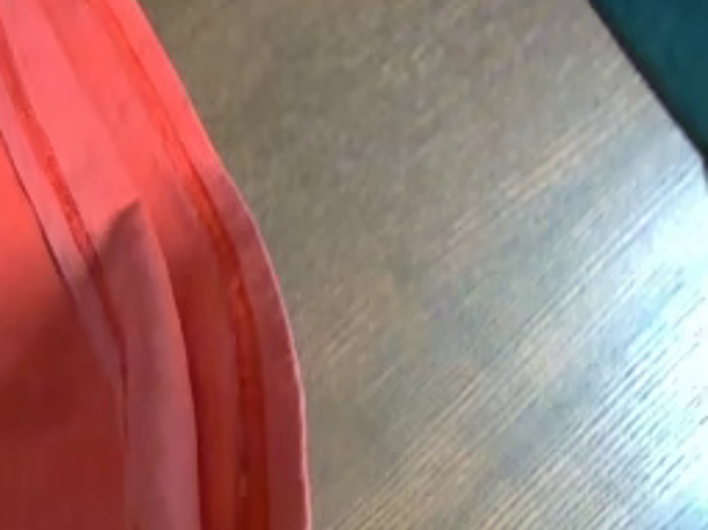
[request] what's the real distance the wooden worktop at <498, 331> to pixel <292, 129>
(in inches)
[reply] approx 3.7 inches
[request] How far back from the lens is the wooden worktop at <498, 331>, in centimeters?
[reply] I'd say 30.5 centimeters.
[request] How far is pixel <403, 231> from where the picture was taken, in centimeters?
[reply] Estimated at 30.3 centimeters.
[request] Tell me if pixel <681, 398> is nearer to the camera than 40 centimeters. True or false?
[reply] true
